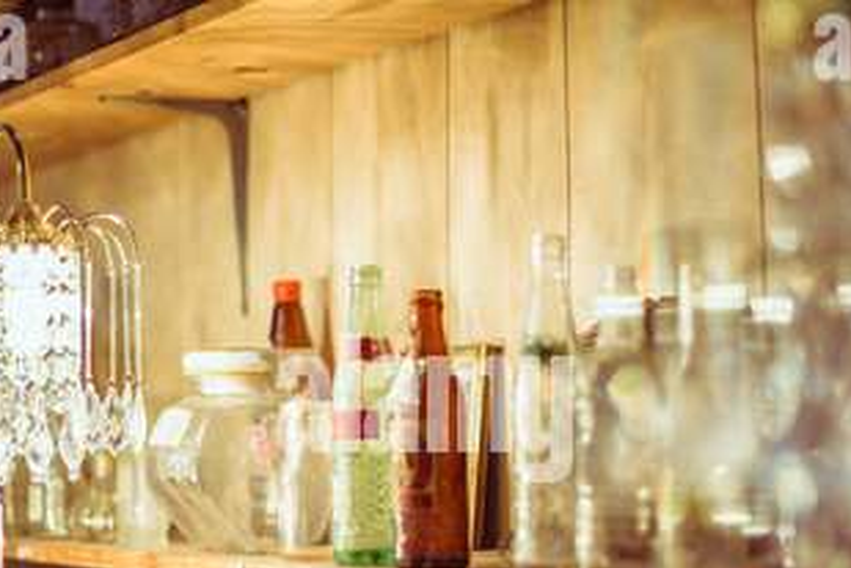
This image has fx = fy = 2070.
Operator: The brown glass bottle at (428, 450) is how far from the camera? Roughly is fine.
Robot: 179 centimeters
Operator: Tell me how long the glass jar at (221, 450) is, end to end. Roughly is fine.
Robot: 19 centimeters
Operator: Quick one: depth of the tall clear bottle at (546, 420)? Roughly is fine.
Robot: 168 centimeters
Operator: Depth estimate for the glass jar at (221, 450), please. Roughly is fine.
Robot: 202 centimeters
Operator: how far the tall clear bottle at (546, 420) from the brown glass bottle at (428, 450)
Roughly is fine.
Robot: 14 centimeters
